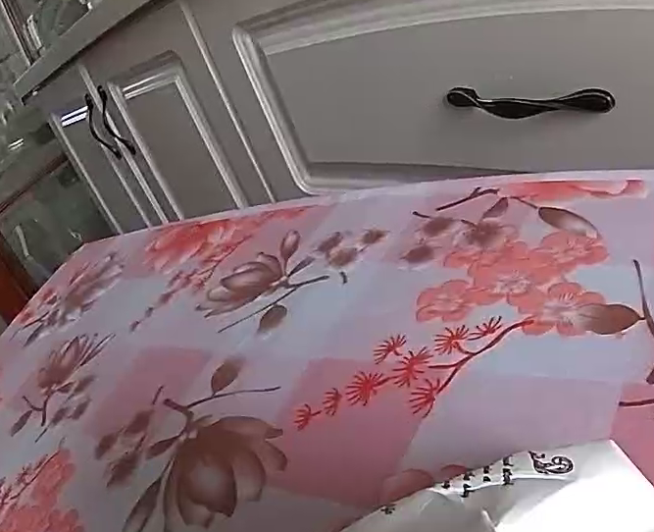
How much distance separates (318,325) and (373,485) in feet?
0.285

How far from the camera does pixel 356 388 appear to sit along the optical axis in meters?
0.199

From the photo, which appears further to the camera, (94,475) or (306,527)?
(94,475)

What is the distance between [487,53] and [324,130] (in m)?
0.210

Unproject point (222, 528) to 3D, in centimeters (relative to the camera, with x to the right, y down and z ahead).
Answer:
(-3.6, 7.8, 17.5)

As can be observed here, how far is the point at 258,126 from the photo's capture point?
0.638 metres

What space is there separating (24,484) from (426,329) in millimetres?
204

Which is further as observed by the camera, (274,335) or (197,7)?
(197,7)

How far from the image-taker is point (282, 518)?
6.59 inches

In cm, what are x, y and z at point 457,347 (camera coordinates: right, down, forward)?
(4.3, 2.7, 19.5)

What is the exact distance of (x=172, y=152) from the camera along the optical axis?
83.7 centimetres

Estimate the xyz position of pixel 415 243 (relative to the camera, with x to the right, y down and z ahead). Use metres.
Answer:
(0.038, -0.010, 0.260)

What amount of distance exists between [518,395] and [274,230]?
0.198 meters

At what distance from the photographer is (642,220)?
0.693 feet

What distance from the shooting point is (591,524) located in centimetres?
8.2

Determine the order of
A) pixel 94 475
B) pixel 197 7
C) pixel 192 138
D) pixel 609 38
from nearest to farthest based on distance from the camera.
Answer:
pixel 94 475, pixel 609 38, pixel 197 7, pixel 192 138

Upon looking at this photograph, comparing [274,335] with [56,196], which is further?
[56,196]

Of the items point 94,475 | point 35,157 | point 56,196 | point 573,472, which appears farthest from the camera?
point 56,196

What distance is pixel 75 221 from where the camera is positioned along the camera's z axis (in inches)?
104.66

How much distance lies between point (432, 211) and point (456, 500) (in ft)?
0.643

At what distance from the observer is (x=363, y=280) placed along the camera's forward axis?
0.252 metres

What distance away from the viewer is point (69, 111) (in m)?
1.051

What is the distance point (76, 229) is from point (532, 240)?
9.046 ft
